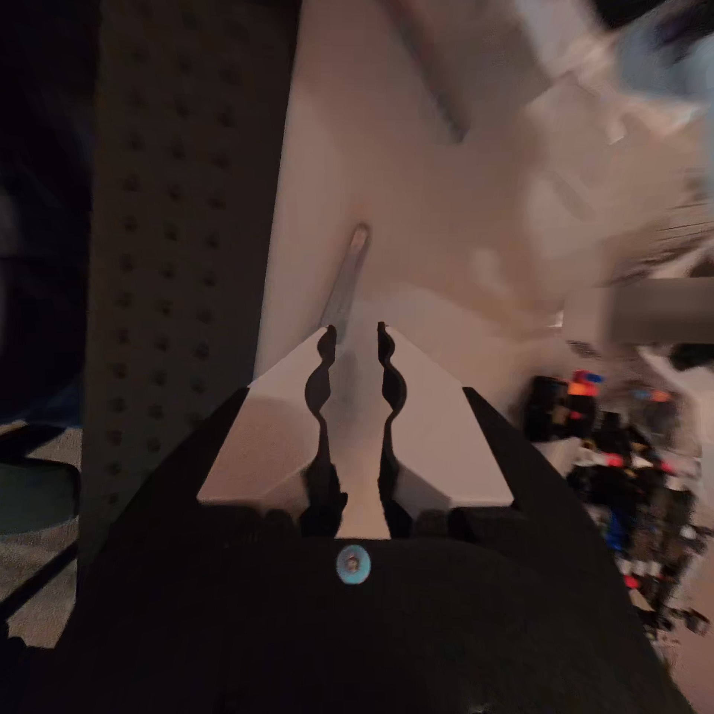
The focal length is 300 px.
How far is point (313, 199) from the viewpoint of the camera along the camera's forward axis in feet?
0.61

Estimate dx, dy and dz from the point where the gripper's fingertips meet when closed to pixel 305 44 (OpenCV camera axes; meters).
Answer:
(-0.030, -0.168, 0.023)

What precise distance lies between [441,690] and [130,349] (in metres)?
0.21

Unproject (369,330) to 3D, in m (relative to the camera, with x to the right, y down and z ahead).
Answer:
(0.008, -0.018, 0.200)

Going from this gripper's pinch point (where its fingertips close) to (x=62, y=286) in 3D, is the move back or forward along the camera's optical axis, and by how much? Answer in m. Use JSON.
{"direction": "forward", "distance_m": 0.065}

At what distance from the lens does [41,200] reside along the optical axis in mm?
210

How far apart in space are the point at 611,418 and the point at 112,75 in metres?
0.34

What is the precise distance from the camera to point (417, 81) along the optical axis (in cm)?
17.9

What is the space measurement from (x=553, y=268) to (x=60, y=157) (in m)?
0.39

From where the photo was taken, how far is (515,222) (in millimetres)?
191

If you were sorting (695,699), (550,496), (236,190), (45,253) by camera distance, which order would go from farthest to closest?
(695,699) → (45,253) → (236,190) → (550,496)

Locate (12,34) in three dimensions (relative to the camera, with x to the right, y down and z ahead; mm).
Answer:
(-267, -249, 232)

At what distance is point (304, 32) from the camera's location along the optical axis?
0.572 ft

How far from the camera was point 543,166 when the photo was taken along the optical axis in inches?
7.34

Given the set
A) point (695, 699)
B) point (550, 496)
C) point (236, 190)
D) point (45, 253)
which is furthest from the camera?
point (695, 699)

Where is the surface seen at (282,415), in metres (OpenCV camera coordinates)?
(-0.021, 0.016, 0.083)

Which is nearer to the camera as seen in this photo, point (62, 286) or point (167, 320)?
point (167, 320)

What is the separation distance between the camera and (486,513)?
0.06m

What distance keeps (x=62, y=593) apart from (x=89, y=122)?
59.58 inches

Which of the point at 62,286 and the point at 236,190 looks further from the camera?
the point at 62,286

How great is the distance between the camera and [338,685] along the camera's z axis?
38 millimetres

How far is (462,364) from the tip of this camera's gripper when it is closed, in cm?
9.0

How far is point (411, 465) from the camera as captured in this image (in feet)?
0.23

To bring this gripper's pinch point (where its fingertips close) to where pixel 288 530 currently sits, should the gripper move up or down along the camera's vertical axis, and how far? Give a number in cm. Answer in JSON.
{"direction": "down", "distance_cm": 4.8}

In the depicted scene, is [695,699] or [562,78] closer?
[562,78]

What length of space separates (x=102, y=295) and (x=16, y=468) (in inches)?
10.88

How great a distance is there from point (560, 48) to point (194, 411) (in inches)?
12.03
